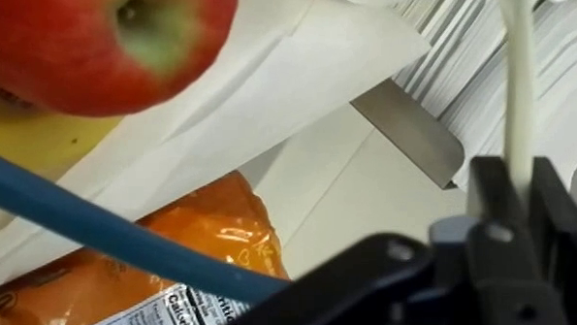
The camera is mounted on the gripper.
**Question:** Estimate the distance from the camera to the cream-white spoon at <519, 24>. Report lengths in centimetres.
**Answer:** 14.5

**Question:** What distance is there between the spot at <128, 162> and the cream-white spoon at <519, 24>? Report lengths in centimetres.
**Answer:** 16.6

**Question:** What's the camera depth reading for the spot at <151, 139>? Report lengths in centimetres.
**Answer:** 26.6

**Question:** Looking at this photo, is the spot at <215, 211> or the spot at <11, 146> farther from where the picture was taken?
**Answer:** spot at <215, 211>

**Question:** Roughly how far is the spot at <31, 187> from the spot at <151, 139> in the actual scene? Report lengths in centimetres.
**Answer:** 12.5

